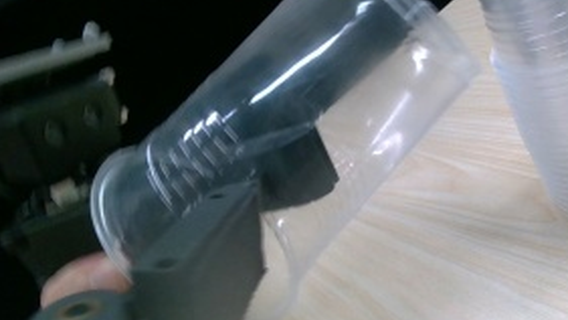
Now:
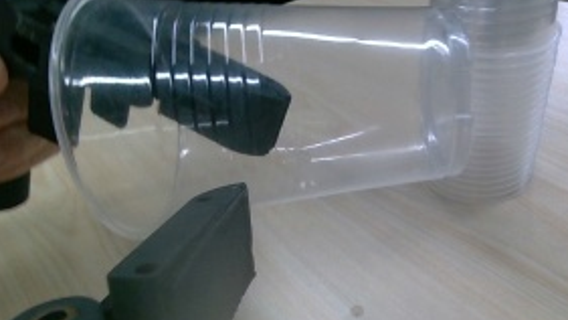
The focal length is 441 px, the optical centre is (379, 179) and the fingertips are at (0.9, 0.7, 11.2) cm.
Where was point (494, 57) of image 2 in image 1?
out of view
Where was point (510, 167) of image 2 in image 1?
out of view
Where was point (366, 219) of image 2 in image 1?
[505, 274]
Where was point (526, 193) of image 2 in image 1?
out of view
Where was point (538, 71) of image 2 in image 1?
out of view
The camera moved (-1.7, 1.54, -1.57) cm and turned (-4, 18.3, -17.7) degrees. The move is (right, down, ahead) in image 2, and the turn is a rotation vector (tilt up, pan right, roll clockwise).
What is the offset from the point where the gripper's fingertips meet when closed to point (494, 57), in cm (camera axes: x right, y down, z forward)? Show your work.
Same point in image 1: out of view, so can't triangulate
Depth by eye ≈ 20.1 cm
Right of the camera = (x − centre x) × depth / focal length = (494 − 379) × 20.1 / 441 = 5.2 cm
Down from the camera = (y − centre y) × depth / focal length = (57 − 179) × 20.1 / 441 = -5.6 cm
From the fingertips = (right, down, depth) − fingertips = (5.2, -5.6, 20.1) − (0.9, 0.7, 11.2) = (4.3, -6.3, 8.9) cm
Between the fingers? no
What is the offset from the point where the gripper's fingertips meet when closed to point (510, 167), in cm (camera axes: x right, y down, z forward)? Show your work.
Same point in image 1: out of view, so can't triangulate
Depth by eye ≈ 24.2 cm
Right of the camera = (x − centre x) × depth / focal length = (510 − 379) × 24.2 / 441 = 7.2 cm
Down from the camera = (y − centre y) × depth / focal length = (167 − 179) × 24.2 / 441 = -0.7 cm
From the fingertips = (right, down, depth) − fingertips = (7.2, -0.7, 24.2) − (0.9, 0.7, 11.2) = (6.3, -1.4, 13.0) cm
Between the fingers? no
